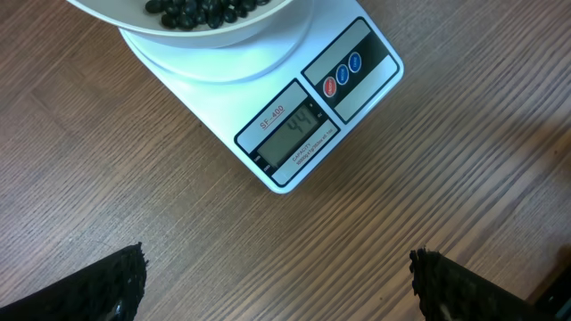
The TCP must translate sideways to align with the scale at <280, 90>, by 4 mm left.
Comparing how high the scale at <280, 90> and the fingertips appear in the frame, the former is higher.
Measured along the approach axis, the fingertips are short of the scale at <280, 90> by 150 mm.
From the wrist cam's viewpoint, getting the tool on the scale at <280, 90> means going up.
